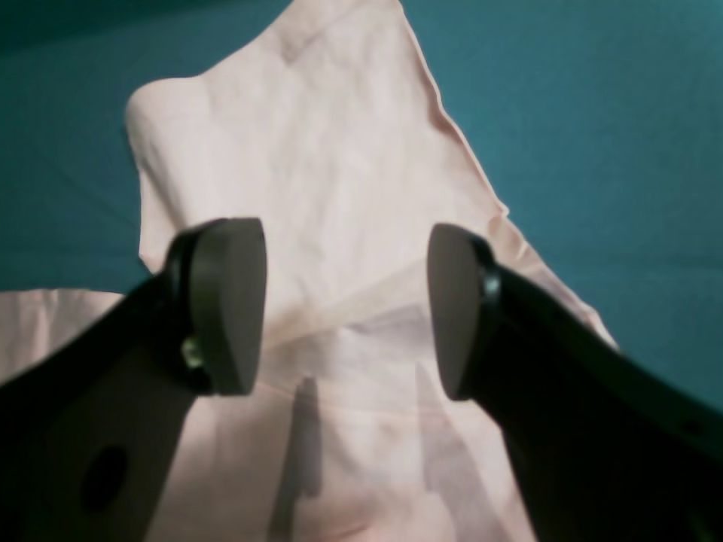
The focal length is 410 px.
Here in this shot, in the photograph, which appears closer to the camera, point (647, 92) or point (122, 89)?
point (647, 92)

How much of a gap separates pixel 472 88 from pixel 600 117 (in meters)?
0.058

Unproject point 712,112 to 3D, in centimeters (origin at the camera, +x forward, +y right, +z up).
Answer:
(17.8, 14.7, 6.7)

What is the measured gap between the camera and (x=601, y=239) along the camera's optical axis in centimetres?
17.8

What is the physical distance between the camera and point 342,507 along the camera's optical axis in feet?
0.621

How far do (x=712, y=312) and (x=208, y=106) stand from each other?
0.861 feet

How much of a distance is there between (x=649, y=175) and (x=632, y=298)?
0.053 meters

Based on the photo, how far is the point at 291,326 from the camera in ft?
0.670

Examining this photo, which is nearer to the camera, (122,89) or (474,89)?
(474,89)

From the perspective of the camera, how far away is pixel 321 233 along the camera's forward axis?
0.674ft

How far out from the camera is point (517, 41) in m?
0.201

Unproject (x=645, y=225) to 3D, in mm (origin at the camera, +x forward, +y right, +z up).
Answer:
(175, 117, 19)

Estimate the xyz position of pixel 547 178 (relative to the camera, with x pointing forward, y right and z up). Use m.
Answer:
(0.187, 0.082, 0.041)

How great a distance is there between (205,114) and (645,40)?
0.223 meters

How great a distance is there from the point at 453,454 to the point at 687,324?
0.106m

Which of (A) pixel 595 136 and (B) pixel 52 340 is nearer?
(A) pixel 595 136

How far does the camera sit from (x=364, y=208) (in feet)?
0.666

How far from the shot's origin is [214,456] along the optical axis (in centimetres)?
21.0

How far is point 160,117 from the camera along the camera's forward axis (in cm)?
23.9

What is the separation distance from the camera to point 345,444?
19.3 centimetres

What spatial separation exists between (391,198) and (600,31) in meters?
0.122
